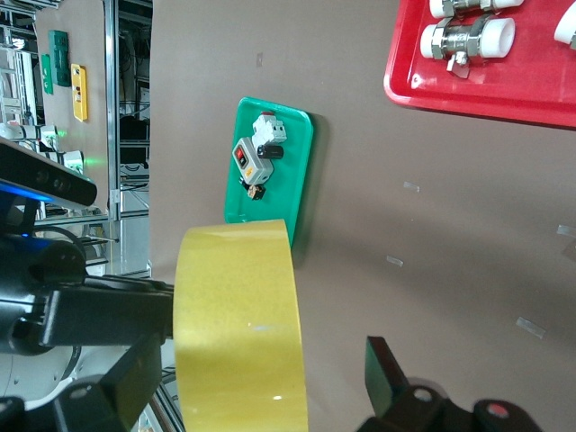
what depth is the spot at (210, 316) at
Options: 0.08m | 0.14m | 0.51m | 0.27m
0.14m
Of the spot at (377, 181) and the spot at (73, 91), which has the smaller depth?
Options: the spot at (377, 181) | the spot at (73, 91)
the spot at (377, 181)
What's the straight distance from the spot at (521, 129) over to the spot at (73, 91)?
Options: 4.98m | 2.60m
2.60m
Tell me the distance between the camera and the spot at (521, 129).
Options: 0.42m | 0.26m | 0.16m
0.42m
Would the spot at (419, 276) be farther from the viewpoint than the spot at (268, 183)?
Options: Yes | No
No
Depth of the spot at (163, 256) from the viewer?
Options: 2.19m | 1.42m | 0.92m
1.42m
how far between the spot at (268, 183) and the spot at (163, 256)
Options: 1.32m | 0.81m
0.81m
